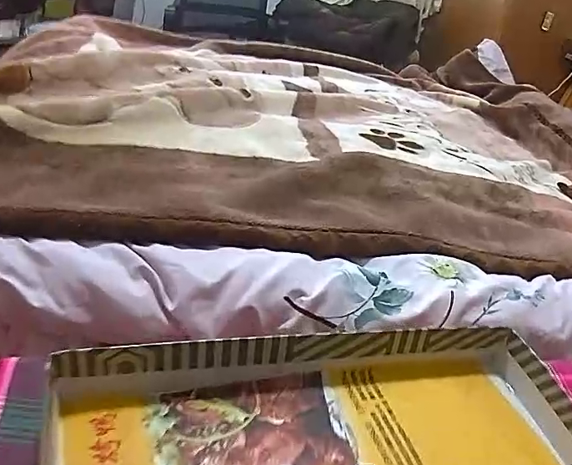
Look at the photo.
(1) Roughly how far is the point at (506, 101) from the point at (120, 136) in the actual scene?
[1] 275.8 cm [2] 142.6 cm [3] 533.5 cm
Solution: 2
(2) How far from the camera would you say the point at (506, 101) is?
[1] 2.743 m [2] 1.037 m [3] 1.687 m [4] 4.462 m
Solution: 3
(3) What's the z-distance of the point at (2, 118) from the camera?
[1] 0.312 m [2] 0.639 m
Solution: 2
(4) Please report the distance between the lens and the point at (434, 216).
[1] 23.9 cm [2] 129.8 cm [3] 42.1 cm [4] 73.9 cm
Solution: 4
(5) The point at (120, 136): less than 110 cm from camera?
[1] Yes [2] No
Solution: 1
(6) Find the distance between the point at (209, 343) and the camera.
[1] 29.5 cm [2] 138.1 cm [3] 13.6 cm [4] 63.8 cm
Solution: 1
